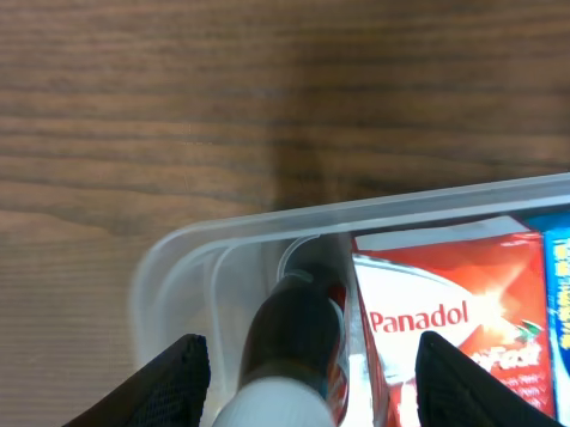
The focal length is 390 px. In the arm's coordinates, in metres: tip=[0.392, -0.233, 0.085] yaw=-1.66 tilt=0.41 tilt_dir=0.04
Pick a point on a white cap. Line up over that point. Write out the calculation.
White cap: at (277, 404)
Spot straight below the gripper: (299, 353)
Error right in the image ≈ -0.004 m
Error up in the image ≈ -0.004 m
Image right, in the arm's axes = (cos(yaw), sin(yaw)) = (cos(-1.66), sin(-1.66)) = (-0.089, -0.996)
Image up, in the arm's axes = (-sin(yaw), cos(yaw)) = (0.996, -0.089)
Move = error right · image right + error up · image up = -0.004 · (-0.089, -0.996) + (-0.004) · (0.996, -0.089) = (-0.004, 0.004) m
Goal = tip + move = (0.392, -0.233) + (-0.004, 0.004) = (0.388, -0.229) m
Distance to move = √((-0.004)² + 0.004²) = 0.006 m
Lined up already (within 0.02 m)? 0.006 < 0.02, so yes
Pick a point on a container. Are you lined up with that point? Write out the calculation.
Container: at (210, 269)
Spot straight below the gripper: (299, 353)
Error right in the image ≈ -0.050 m
Error up in the image ≈ 0.003 m
Image right, in the arm's axes = (cos(yaw), sin(yaw)) = (cos(-1.66), sin(-1.66)) = (-0.089, -0.996)
Image up, in the arm's axes = (-sin(yaw), cos(yaw)) = (0.996, -0.089)
Move = error right · image right + error up · image up = -0.050 · (-0.089, -0.996) + 0.003 · (0.996, -0.089) = (0.007, 0.050) m
Goal = tip + move = (0.392, -0.233) + (0.007, 0.050) = (0.399, -0.183) m
Distance to move = √(0.007² + 0.050²) = 0.050 m
Lined up (within 0.02 m)? 0.050 ≥ 0.02, so no
